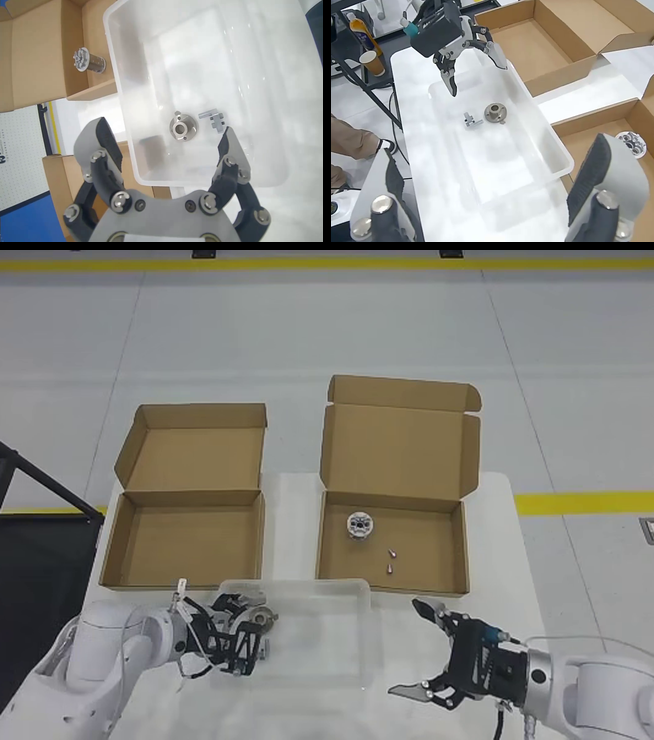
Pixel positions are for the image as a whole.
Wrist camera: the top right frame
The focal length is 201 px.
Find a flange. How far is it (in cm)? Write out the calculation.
Position in the image: (494, 113)
Edge pixels: (484, 113), (506, 113)
Size in the image = 506 - 484 = 22 px
Physical size ~ 5.5 cm
Depth = focal length * physical size / size in the image = 201 * 5.5 / 22 = 50.2 cm
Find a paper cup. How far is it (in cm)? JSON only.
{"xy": [373, 63], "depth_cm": 81.9}
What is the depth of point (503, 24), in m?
0.67
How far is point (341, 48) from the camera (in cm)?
114.2
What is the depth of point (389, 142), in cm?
115.5
